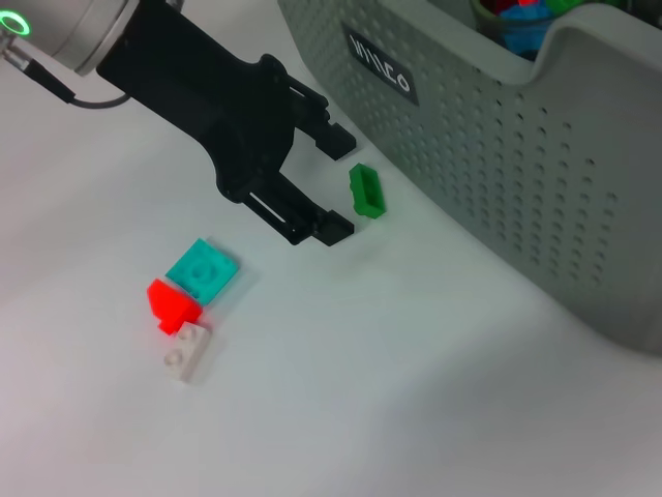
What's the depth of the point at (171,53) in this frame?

260 mm

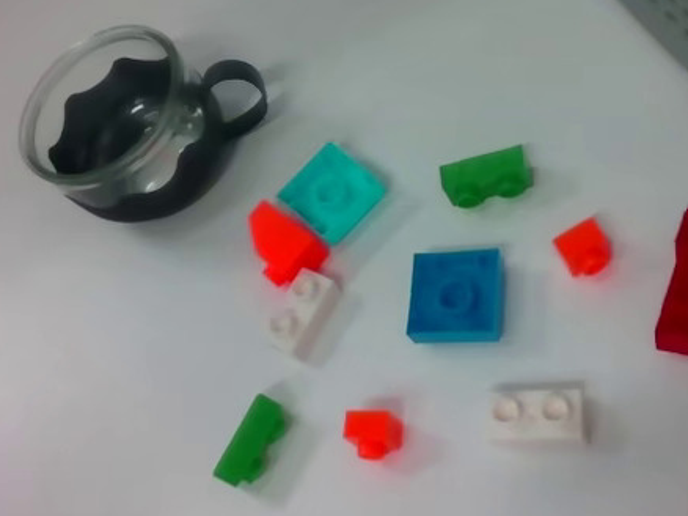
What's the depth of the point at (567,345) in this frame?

319 mm

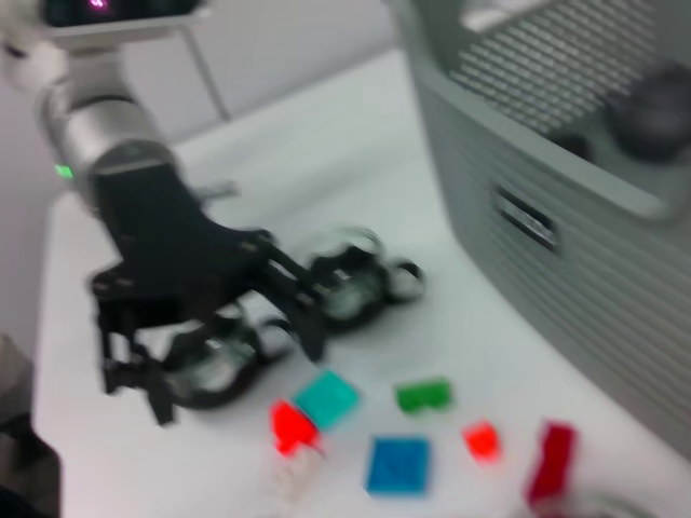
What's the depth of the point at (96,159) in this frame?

377 mm

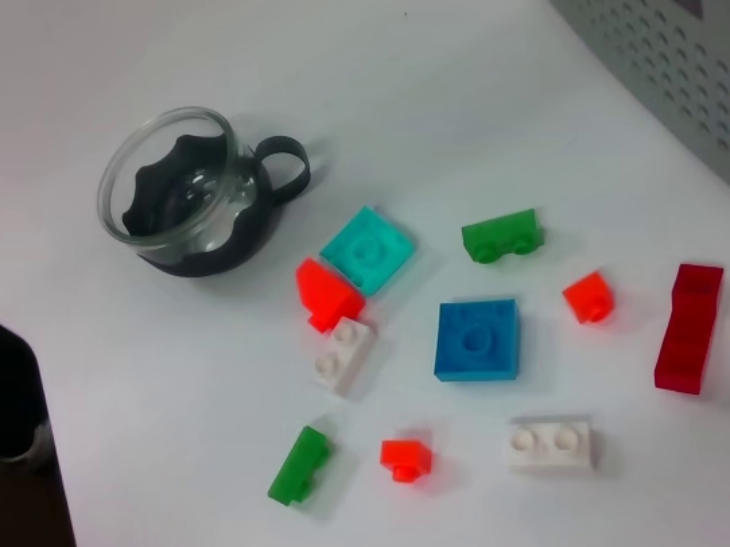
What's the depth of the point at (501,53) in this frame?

401 mm

